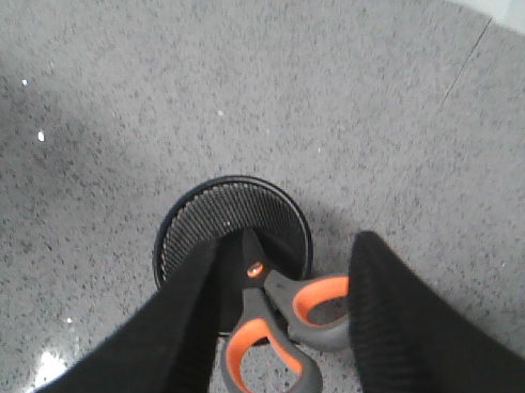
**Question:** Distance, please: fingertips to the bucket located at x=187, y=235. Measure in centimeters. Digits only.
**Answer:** 20.9

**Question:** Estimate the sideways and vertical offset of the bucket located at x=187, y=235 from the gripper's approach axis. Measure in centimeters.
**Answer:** left by 5.7, then down by 9.7

